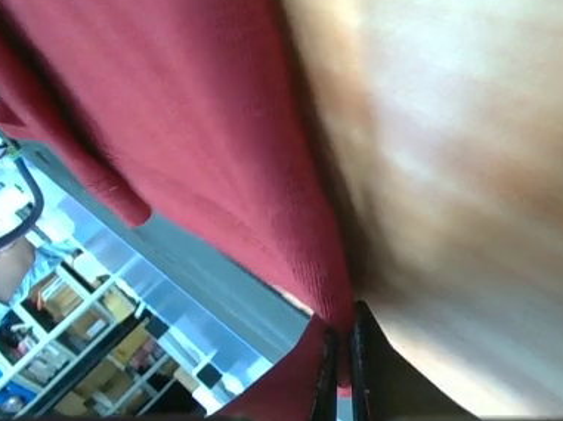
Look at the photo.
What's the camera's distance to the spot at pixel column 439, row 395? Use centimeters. approx. 8.2 cm
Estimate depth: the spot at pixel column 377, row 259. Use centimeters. approx. 12.2 cm
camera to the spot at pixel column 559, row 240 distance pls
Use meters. approx. 0.072 m
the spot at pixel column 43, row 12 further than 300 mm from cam no
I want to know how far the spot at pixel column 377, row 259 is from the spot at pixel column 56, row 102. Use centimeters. approx. 13.4 cm
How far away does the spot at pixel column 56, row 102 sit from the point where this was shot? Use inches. approx. 8.0 in
